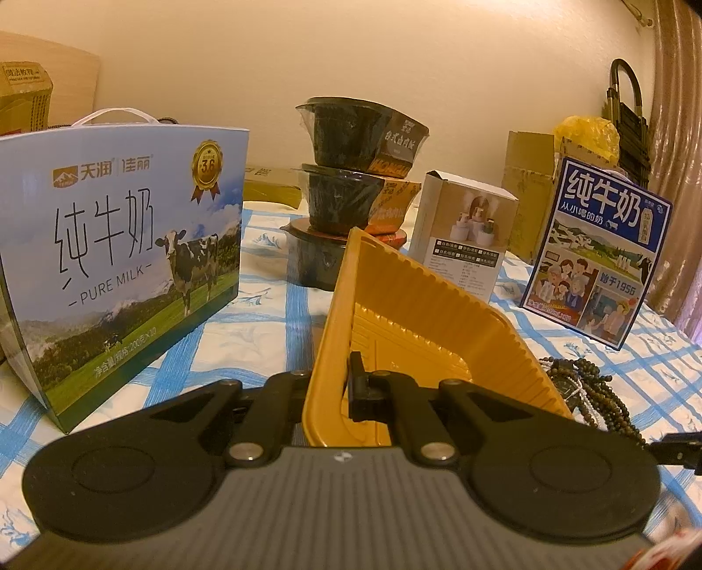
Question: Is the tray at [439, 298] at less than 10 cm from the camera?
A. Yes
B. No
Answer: B

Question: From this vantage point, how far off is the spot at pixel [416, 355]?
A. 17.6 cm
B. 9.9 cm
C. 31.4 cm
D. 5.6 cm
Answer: C

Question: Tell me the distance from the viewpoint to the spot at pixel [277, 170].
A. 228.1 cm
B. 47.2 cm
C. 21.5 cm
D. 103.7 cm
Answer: D

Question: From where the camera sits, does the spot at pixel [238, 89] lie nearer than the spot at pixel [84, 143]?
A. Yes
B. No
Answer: B

